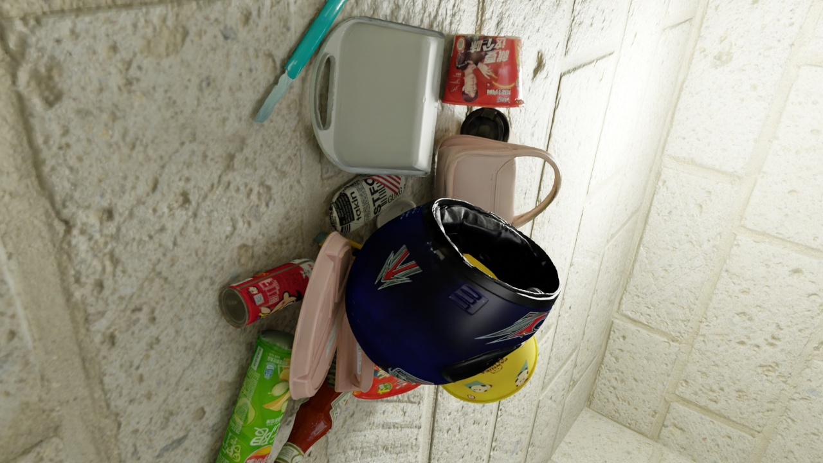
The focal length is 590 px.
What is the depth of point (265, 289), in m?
0.74
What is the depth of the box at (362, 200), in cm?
87.6
